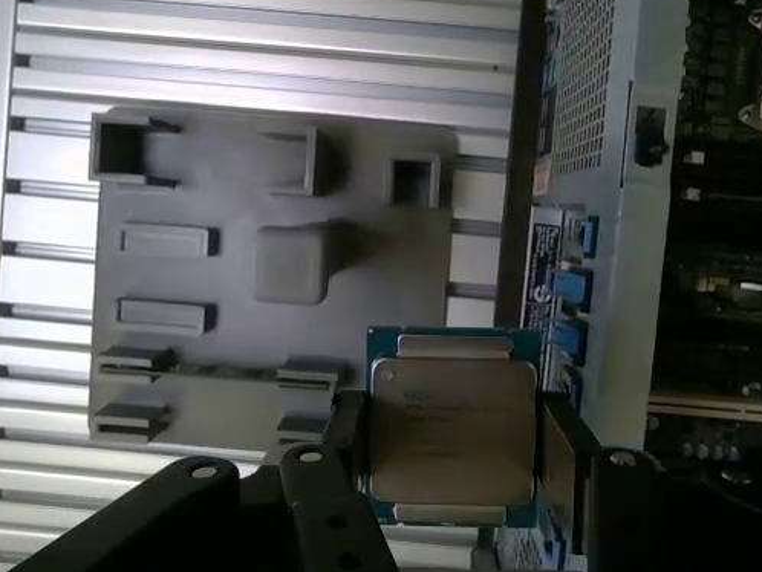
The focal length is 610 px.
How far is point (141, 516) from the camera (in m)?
0.087
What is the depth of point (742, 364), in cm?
35.2
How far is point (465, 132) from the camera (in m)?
0.374
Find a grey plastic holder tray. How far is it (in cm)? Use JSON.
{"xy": [262, 237], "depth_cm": 23.4}
